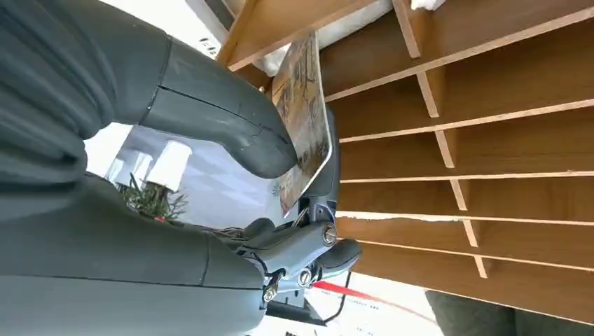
[request] Range to the spot at pixel column 487, row 44? Report lengths in inches. No need to be exact.
[reply] Around 4 inches
[request] Depth ordering question: the spot at pixel column 288, row 32 in front of the spot at pixel column 418, row 66 relative to the camera? (yes/no)
[reply] No
[request] Check whether the distance from the camera to the spot at pixel column 464, row 193 exceeds 10 inches. (yes/no)
[reply] No
[request] Compute the depth of the spot at pixel column 344, row 26 in camera coordinates. Report lengths in inches. No need to be exact.
[reply] Around 5 inches
[request] I want to know how far the spot at pixel column 576, row 215 is from the camera. Report lengths in inches. No need to be exact.
[reply] Around 4 inches
[request] Are the camera and the spot at pixel column 384, row 131 separated by more than 10 inches? (yes/no)
[reply] No
